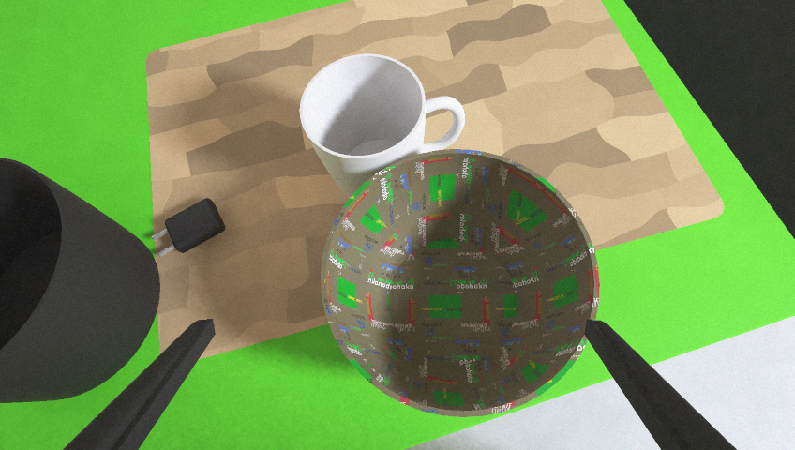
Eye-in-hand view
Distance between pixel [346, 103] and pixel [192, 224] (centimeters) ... 18
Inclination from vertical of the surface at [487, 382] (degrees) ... 27
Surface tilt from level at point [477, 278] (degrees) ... 0
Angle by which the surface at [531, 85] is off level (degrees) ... 0
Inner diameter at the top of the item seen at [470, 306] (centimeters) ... 17
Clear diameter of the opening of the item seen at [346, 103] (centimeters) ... 9
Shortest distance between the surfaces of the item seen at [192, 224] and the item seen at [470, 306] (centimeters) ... 14
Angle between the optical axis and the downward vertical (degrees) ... 23
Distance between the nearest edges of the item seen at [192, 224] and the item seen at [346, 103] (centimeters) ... 11
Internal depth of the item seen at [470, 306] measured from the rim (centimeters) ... 9
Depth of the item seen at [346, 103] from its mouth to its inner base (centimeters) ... 11
